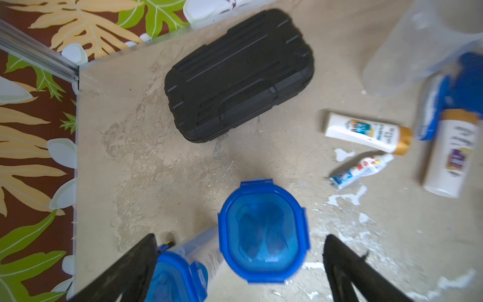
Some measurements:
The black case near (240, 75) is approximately 5.5 inches in width.
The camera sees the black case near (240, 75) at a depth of 10.7 inches.
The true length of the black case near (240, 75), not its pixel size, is 9.5 inches.
